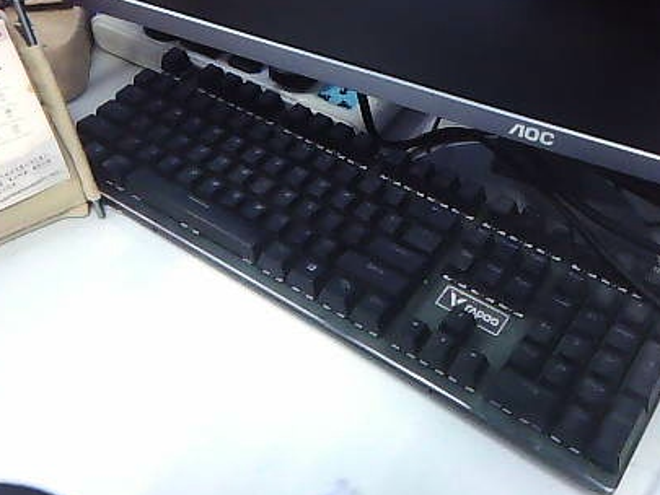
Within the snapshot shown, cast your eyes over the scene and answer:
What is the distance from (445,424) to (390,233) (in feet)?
0.397

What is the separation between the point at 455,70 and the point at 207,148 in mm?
208

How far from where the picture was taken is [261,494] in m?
0.406

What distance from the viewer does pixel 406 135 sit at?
57.5 cm

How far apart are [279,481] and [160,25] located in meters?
0.277

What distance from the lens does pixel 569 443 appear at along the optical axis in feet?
1.241

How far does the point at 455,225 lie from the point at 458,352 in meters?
0.087

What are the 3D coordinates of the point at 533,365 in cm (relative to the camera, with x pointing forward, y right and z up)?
(40.3, 11.2, -6.5)

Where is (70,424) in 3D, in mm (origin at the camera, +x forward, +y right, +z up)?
(436, -146, -100)

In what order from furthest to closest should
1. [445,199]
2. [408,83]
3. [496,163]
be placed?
[496,163] → [445,199] → [408,83]

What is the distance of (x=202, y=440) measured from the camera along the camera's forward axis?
1.402 ft

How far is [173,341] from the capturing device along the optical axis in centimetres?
47.2

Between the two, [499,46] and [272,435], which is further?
[272,435]

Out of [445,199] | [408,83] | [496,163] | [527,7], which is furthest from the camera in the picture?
[496,163]

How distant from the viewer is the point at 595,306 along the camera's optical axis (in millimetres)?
419

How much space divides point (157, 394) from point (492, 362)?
197 millimetres

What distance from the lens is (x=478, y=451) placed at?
0.420 metres

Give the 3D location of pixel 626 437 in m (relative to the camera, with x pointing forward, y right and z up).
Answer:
(0.373, 0.151, -0.097)

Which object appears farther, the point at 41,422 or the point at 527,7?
the point at 41,422

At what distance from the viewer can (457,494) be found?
403 mm

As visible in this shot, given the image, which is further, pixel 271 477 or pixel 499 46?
pixel 271 477

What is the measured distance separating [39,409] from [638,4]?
15.11 inches

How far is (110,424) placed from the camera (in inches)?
17.11
